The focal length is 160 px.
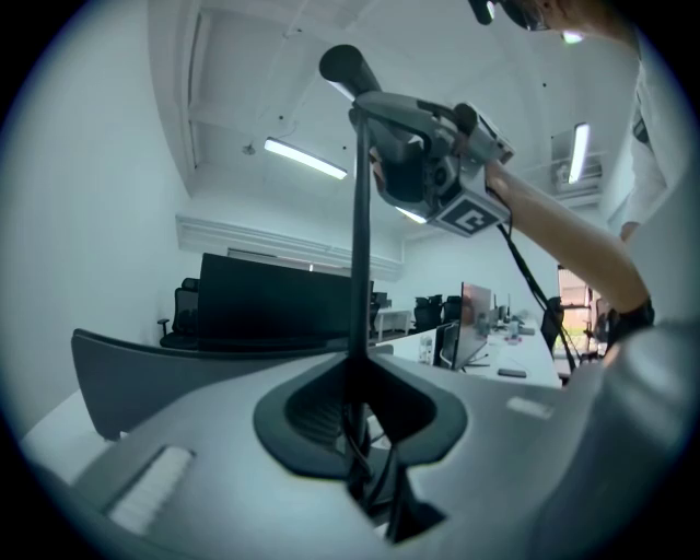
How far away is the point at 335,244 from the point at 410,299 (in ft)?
8.665

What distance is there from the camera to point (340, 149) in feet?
7.867

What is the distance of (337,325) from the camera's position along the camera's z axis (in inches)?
23.97

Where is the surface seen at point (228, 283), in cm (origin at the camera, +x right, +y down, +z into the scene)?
(-32.8, 1.9, 37.9)

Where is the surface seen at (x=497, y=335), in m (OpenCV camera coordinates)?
(1.605, 0.648, 1.414)

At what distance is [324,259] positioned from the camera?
150.00 inches

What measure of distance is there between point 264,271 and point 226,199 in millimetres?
3182

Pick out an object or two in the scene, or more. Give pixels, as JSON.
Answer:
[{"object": "stem", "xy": [358, 240]}]

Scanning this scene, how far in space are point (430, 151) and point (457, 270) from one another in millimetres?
4327

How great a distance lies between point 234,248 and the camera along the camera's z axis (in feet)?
9.045

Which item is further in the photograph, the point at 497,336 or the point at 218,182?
the point at 218,182

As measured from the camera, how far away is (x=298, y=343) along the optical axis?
0.479 metres

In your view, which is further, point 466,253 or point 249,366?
point 466,253

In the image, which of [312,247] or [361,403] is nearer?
[361,403]

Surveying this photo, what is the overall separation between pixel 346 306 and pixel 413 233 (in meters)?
4.633

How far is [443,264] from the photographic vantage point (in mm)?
3965

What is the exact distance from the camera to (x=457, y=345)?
1.854ft

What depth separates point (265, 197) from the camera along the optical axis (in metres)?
2.867
